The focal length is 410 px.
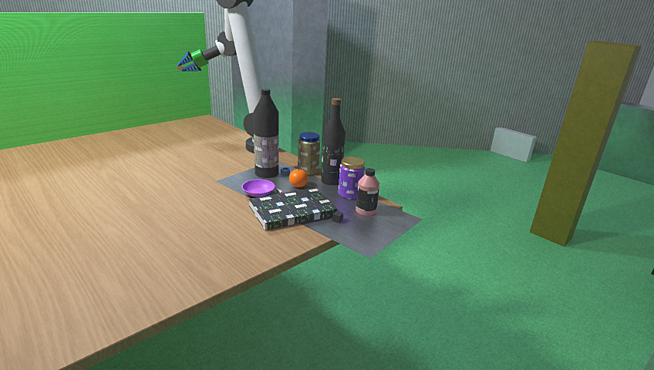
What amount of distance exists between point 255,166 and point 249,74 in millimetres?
384

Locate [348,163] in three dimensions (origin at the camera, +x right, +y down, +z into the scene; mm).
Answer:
(71, -71, 1339)

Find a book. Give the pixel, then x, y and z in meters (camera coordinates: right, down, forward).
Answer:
(291,208), at (-0.106, 0.071, 1.252)

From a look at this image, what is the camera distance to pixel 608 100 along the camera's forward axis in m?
2.178

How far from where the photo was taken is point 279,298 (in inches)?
78.71

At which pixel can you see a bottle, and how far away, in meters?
[266,136], 1.431 meters

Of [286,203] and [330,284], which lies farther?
[330,284]

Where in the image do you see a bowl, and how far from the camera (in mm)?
[257, 187], 1412 mm

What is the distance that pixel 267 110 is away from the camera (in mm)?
1400

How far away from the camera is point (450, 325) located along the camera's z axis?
74.57 inches

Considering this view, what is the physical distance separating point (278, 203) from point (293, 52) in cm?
182.2

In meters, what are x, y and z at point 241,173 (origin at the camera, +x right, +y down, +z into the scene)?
(-0.313, -0.041, 1.521)

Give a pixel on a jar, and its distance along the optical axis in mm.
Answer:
(350, 176), 1339 mm

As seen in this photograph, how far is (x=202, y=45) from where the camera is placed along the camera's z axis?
201.9 cm

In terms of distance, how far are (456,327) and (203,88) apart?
1682mm

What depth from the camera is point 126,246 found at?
1079 millimetres

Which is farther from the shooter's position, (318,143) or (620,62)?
(620,62)

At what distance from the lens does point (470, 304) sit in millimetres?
2034

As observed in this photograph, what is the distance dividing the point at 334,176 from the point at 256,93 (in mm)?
487

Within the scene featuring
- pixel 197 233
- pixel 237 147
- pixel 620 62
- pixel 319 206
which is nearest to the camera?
pixel 197 233

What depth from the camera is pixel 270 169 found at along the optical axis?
4.879 feet
